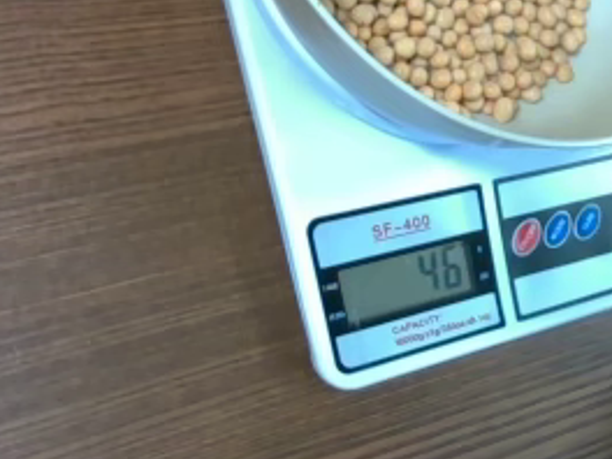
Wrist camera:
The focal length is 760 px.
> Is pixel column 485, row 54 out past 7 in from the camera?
yes
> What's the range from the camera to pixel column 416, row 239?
It's 26.7 cm away.
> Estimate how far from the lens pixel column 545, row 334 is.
The depth is 29.5 cm.
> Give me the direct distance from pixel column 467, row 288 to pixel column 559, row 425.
About 7.6 cm apart.
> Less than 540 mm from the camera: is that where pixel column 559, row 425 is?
yes
